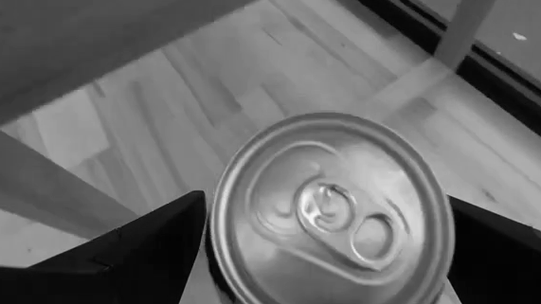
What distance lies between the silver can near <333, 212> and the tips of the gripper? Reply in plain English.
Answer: The straight-line distance between the gripper tips and the silver can near <333, 212> is 4.1 centimeters.
